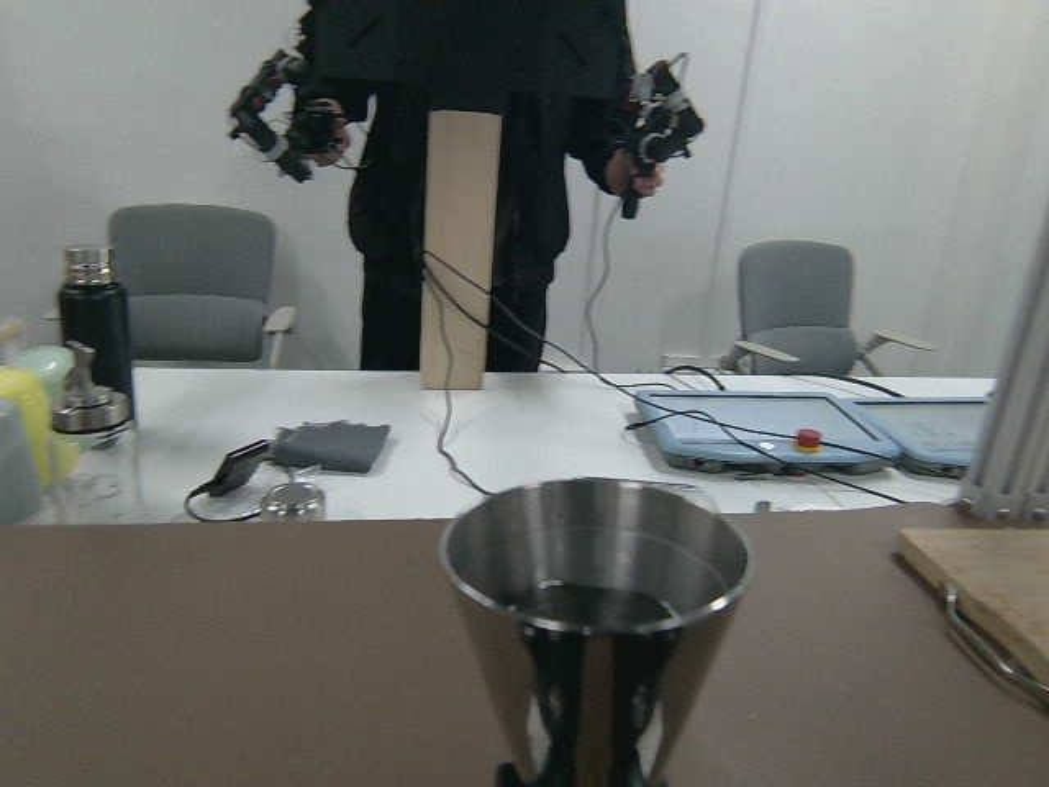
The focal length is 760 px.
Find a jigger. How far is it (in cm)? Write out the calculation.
Pixel: (610, 659)
Edge pixels: (469, 632), (723, 632)
Size in the image = 723 − 469 = 254 px
True size ≈ 6.2 cm
Depth = focal length × true size / size in the image = 760 × 6.2 / 254 = 18.6 cm
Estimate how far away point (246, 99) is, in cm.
109.2
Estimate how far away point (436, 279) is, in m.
1.099
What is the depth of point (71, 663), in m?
0.387
